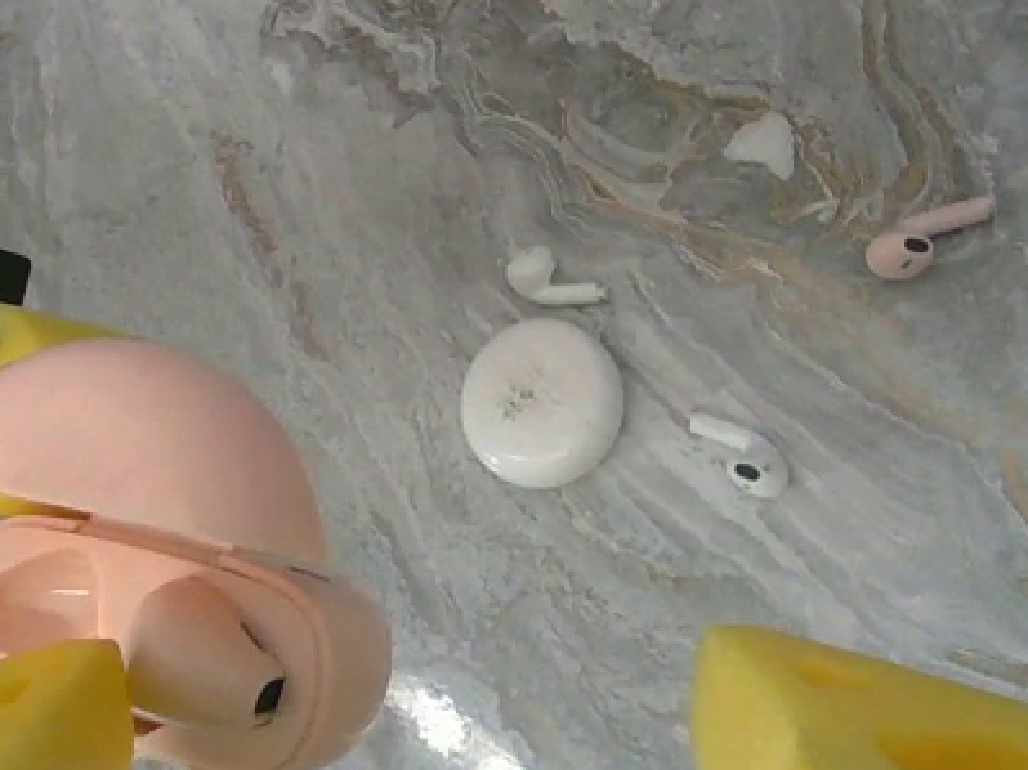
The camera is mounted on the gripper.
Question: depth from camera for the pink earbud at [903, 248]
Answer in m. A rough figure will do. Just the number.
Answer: 0.25

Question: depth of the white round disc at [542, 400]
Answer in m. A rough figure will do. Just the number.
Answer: 0.29

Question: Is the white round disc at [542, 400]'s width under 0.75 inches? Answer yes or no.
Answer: no

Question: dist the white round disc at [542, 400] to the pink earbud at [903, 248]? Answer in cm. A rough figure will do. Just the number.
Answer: 10

